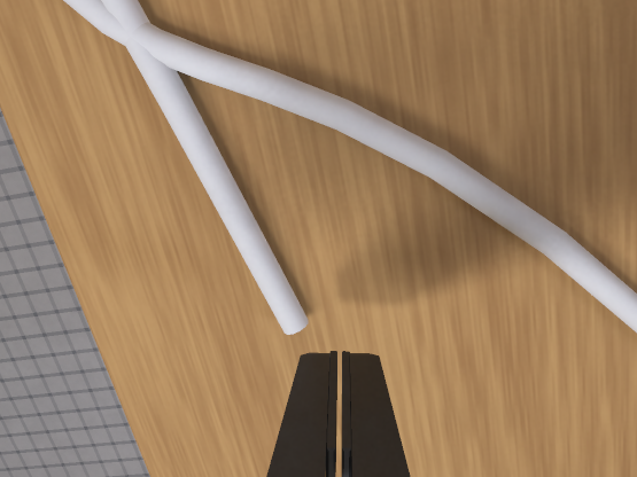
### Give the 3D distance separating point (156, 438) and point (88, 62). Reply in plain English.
Around 101mm.

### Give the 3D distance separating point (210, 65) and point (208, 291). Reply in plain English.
Around 54mm.

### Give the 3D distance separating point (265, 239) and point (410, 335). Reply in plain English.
Around 42mm.

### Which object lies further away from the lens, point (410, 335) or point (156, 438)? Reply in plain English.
It's point (156, 438).

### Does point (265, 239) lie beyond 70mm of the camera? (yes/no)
yes

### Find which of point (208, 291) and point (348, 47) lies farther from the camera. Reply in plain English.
Point (208, 291) sits farther back.

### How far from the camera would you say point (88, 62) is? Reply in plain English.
114mm, roughly.

